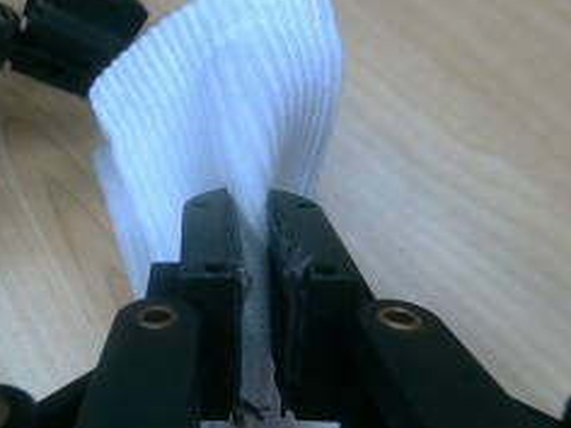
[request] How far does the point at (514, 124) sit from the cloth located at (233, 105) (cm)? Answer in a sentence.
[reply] Measured in 3D, the distance from the cloth located at (233, 105) to the point at (514, 124) is 13.4 cm.
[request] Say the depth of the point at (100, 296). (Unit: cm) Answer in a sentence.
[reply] The estimated depth of the point at (100, 296) from the camera is 17.5 cm.
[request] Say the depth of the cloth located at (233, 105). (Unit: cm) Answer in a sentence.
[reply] Looking through the camera, the cloth located at (233, 105) is about 10.8 cm away.
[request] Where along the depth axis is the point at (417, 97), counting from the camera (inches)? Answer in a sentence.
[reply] The depth of the point at (417, 97) is 8.4 in.
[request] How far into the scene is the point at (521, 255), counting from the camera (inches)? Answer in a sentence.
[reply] Relative to the camera, the point at (521, 255) sits at a depth of 7.2 in.
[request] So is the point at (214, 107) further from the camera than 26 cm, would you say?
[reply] Nope
